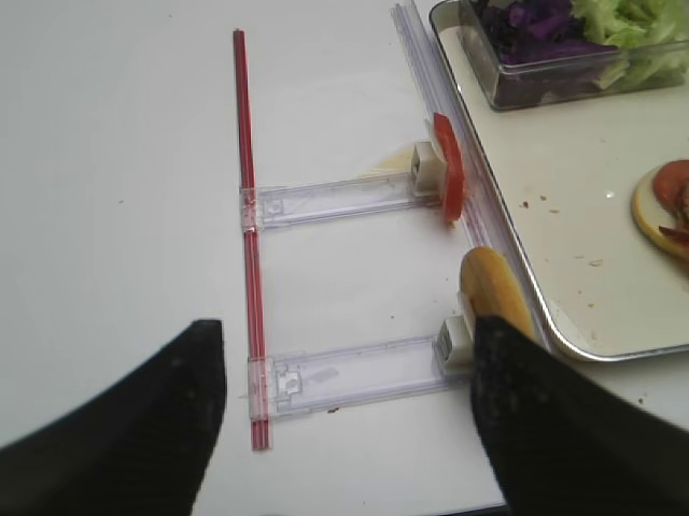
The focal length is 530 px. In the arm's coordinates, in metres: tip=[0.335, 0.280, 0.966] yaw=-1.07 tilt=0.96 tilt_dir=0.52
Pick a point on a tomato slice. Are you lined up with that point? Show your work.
Tomato slice: pixel (453, 192)
Going straight down, the gripper lands at: (355, 493)
Gap right in the image ≈ 0.071 m
Gap up in the image ≈ 0.175 m
Image right, in the arm's axes = (cos(yaw), sin(yaw)) = (cos(-1.07), sin(-1.07)) = (0.480, -0.877)
Image up, in the arm's axes = (-sin(yaw), cos(yaw)) = (0.877, 0.480)
Move = gap right · image right + gap up · image up = 0.071 · (0.480, -0.877) + 0.175 · (0.877, 0.480) = (0.188, 0.022) m
Goal = tip + move = (0.335, 0.280) + (0.188, 0.022) = (0.523, 0.302) m
Length of the move = √(0.188² + 0.022²) = 0.189 m
Lined up (within 0.02 m)? 0.189 ≥ 0.02, so no
